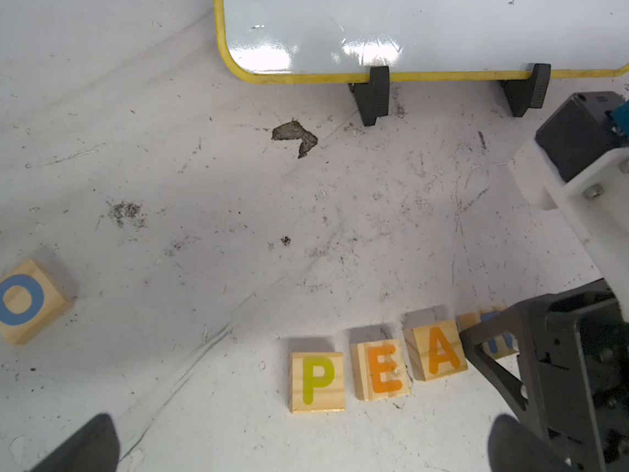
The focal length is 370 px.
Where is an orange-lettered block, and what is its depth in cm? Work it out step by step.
Position in the image: (380, 372)
Endpoints: (353, 373), (405, 365)
Size in pixels = √((405 − 353)² + (373 − 365)²) = 53 px
Actual size ≈ 3.1 cm
Distance from the camera = focal length × actual size ÷ size in pixels = 370 × 3.1 ÷ 53 = 21.6 cm
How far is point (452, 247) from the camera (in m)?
0.266
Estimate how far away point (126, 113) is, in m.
0.244
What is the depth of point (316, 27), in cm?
24.4
